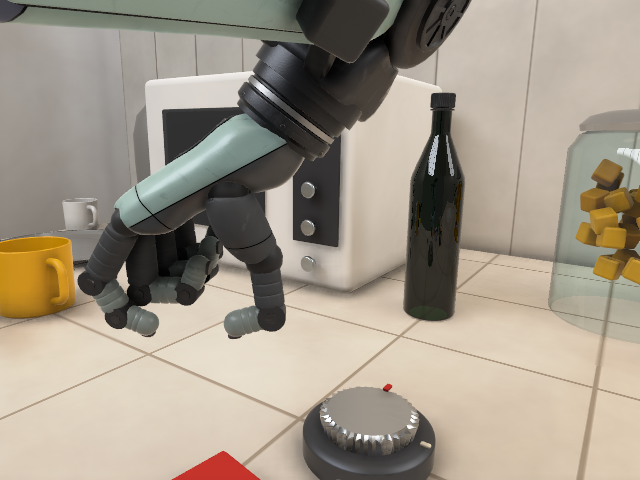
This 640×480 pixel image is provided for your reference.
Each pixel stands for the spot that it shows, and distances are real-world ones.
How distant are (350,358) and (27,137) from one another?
1.600 metres

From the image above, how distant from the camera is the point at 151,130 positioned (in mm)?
944

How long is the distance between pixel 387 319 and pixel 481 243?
50.9 centimetres

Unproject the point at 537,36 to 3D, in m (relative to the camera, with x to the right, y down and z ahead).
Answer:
(0.440, -0.412, 0.930)

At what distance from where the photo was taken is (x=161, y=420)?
41.5 centimetres

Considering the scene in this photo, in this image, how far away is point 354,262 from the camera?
74.2cm

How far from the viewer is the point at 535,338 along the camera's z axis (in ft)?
1.960

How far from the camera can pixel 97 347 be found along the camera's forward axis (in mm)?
555

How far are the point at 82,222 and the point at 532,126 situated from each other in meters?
1.104

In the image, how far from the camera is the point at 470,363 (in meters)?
0.528

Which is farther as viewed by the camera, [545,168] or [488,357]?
[545,168]

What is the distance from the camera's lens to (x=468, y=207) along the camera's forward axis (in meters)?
1.068

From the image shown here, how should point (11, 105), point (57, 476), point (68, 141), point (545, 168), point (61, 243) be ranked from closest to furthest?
point (57, 476) < point (61, 243) < point (545, 168) < point (11, 105) < point (68, 141)

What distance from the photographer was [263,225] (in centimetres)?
25.4

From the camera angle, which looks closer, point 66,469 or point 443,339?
point 66,469

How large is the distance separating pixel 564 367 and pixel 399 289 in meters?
0.303

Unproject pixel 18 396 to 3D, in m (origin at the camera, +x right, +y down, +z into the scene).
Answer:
(-0.295, 0.153, 0.449)

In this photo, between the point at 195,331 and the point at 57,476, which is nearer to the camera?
the point at 57,476

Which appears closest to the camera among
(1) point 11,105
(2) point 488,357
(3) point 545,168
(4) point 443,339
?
(2) point 488,357

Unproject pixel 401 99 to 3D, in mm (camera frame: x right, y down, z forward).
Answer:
(143, -246, 806)

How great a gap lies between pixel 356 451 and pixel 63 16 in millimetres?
328

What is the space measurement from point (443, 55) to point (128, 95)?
46.68 inches

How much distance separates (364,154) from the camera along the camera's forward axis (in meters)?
0.722
